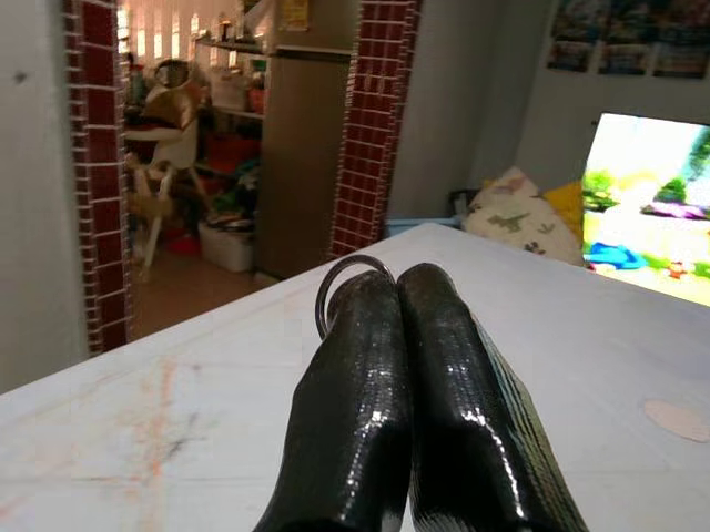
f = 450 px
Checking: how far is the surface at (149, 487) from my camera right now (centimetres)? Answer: 25.7
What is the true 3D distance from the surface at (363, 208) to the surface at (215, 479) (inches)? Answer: 48.2
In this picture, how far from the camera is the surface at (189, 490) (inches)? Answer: 10.1
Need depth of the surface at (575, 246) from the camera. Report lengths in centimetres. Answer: 117.0
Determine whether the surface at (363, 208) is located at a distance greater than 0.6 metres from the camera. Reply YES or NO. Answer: YES
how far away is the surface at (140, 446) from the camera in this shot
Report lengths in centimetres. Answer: 28.2
